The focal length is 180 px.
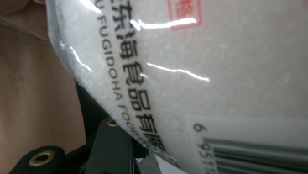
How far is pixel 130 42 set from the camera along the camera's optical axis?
0.189ft

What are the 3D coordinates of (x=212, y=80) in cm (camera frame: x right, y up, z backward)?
(1.6, 0.2, -5.0)

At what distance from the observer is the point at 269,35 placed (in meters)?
0.041

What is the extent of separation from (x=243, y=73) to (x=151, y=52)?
1.06 inches

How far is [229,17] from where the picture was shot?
0.044 meters

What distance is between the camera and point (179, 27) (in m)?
0.050

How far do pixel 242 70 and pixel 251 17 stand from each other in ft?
0.042

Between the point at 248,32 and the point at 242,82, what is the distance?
0.013m

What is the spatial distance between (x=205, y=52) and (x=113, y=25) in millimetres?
31

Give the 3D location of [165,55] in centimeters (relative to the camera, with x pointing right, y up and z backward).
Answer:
(0.4, 0.9, -5.4)

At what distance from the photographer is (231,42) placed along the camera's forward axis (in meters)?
0.045

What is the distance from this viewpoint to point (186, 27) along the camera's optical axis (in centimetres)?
4.9

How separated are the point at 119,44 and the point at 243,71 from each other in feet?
0.125

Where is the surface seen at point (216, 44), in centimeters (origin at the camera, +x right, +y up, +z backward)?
(1.6, 1.1, -4.7)

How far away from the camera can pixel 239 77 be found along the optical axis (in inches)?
1.83

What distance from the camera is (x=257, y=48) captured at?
0.142 ft

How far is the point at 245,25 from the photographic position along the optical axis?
1.69 inches
